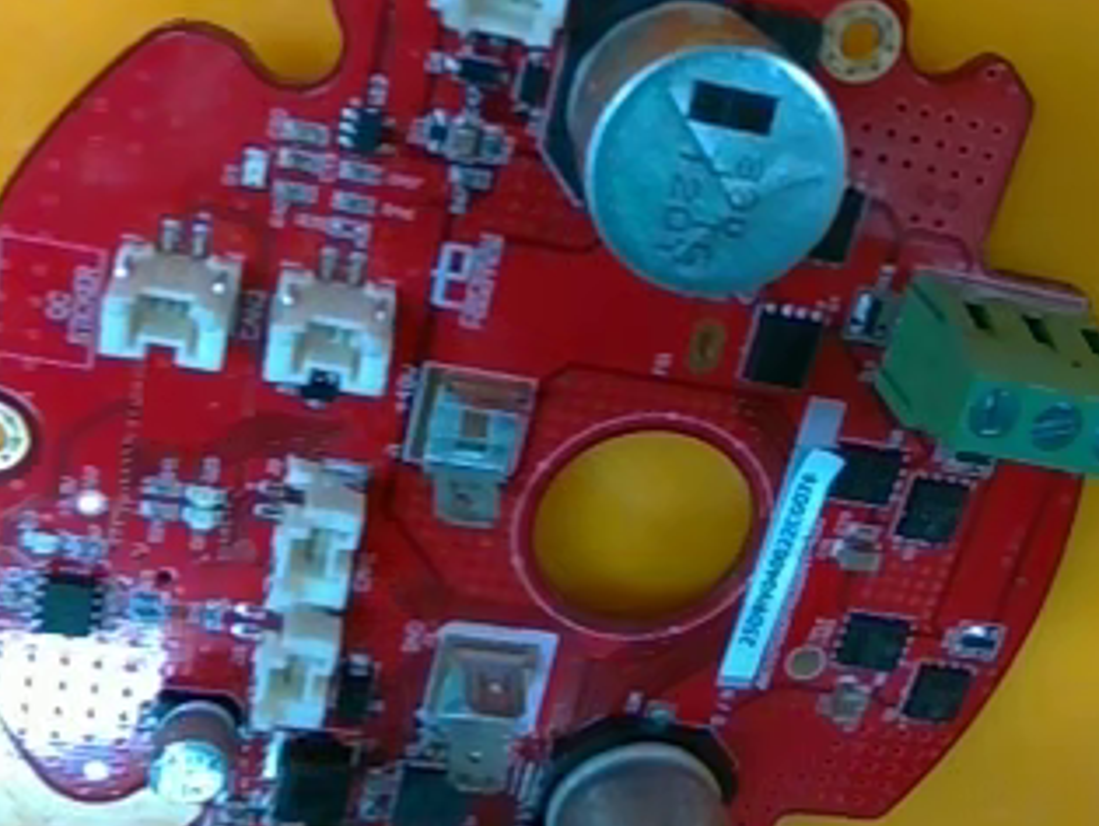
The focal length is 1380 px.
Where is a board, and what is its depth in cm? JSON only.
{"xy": [414, 260], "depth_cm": 10.0}
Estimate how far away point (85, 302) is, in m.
0.098
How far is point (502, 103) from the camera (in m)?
0.096
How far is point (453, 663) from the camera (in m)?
0.115
